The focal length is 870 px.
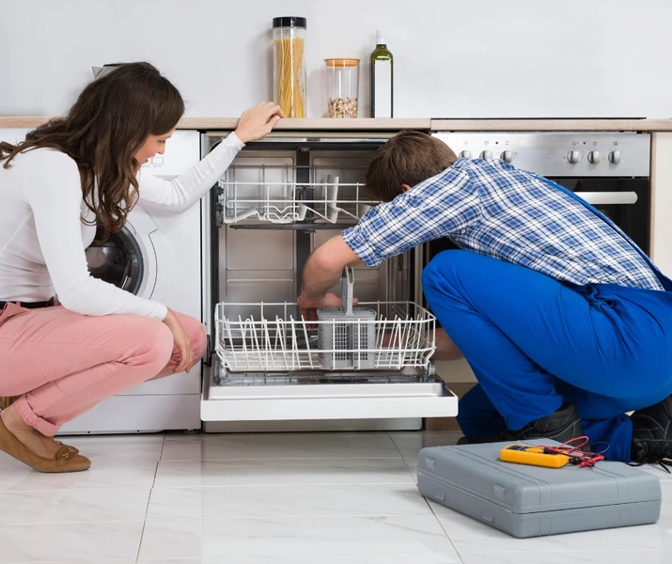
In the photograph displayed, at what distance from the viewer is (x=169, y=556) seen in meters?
1.77

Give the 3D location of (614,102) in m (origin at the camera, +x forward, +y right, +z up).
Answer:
(3.54, 1.13, 0.73)

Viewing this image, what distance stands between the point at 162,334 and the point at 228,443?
598 millimetres

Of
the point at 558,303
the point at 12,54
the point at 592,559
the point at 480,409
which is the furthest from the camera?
the point at 12,54

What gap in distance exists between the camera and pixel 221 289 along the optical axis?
10.5 ft

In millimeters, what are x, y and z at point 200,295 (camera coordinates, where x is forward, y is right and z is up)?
(2750, -426, -43)

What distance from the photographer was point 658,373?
2.25 meters

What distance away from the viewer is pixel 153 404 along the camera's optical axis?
2801mm

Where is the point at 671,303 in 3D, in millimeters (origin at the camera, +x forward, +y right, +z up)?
(2227, 855, -54)

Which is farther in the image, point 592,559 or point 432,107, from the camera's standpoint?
point 432,107

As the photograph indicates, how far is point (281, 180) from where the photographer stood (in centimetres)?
311

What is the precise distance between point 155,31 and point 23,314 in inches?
58.0

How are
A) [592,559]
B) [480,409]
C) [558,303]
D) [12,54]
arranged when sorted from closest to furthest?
[592,559], [558,303], [480,409], [12,54]

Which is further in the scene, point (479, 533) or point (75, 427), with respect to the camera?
point (75, 427)

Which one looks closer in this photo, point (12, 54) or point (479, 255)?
point (479, 255)

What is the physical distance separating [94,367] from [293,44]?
1512 millimetres

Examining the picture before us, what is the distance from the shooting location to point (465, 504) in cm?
202

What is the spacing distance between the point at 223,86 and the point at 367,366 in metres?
1.46

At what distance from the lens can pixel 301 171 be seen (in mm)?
3123

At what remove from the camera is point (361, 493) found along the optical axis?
7.27 ft

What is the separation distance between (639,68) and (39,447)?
8.85ft

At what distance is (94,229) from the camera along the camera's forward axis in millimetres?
2428

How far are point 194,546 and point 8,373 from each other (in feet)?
2.46
